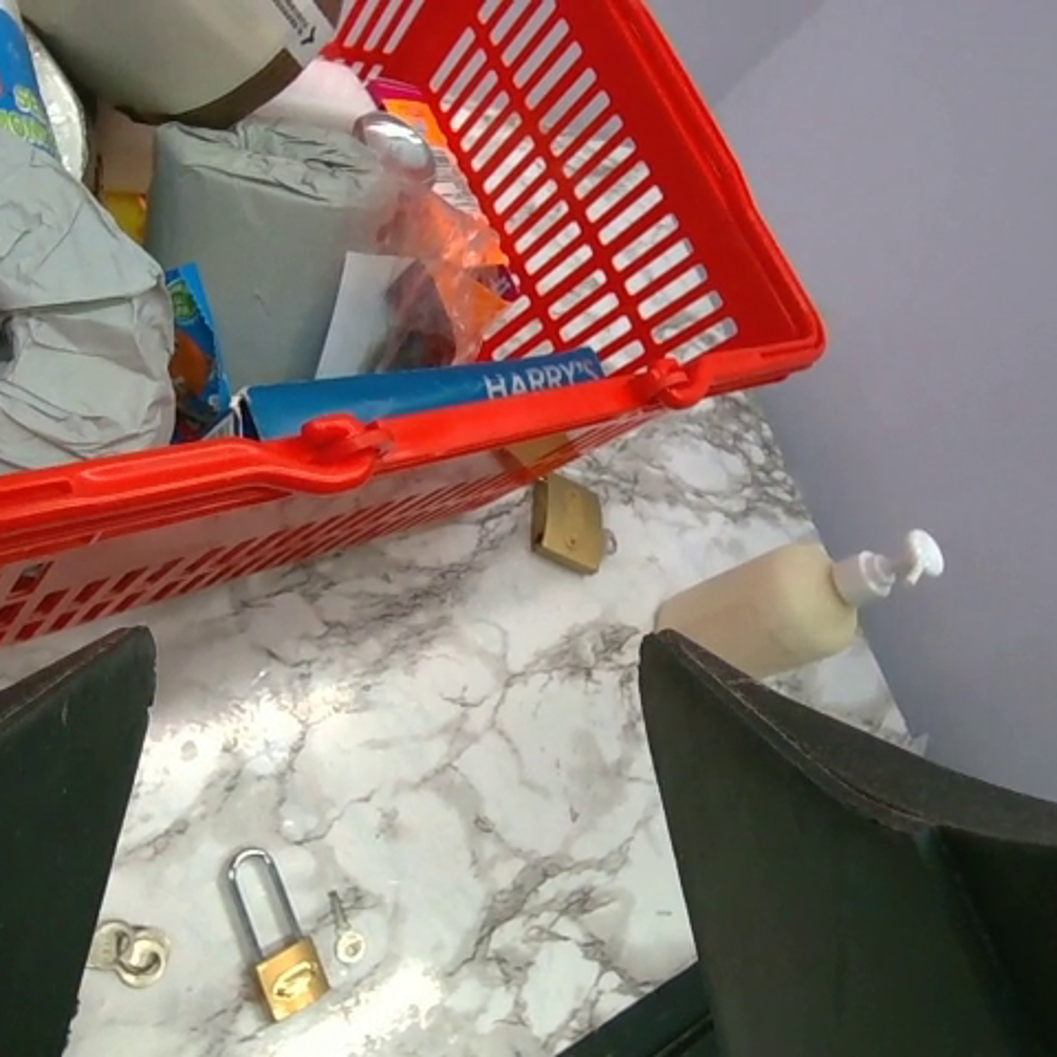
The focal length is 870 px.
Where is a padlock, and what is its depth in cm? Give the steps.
Pixel: (289, 974)
Edge pixels: (244, 850), (303, 1008)
Size in the image = √((303 - 244)² + (1008 - 850)²) = 169 px
Real size ≈ 7.5 cm
Depth = focal length × real size / size in the image = 870 × 7.5 / 169 = 38.6 cm
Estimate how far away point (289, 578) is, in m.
0.480
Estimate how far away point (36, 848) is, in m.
0.106
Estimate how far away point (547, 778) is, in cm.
52.3
